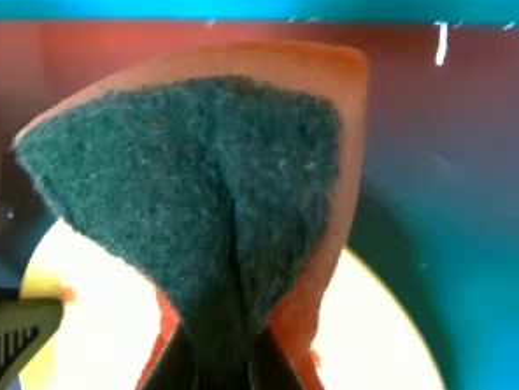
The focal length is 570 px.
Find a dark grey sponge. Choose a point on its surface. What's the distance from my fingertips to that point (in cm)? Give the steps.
Where the fingertips would meet: pixel (219, 350), depth ≈ 9.5 cm
Dark grey sponge: pixel (184, 169), depth ≈ 8.3 cm
Forward = object depth - fingertip depth = 8.3 - 9.5 = -1.2 cm
Right of the fingertips ≈ -0.5 cm
Down from the fingertips ≈ -3.1 cm
Total distance = sqrt(forward^2 + right^2 + down^2) = sqrt((-1.2)^2 + (-0.5)^2 + (-3.1)^2) = 3.4 cm
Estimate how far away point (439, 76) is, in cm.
18.5
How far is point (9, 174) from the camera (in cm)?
26.9
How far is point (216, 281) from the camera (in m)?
0.080
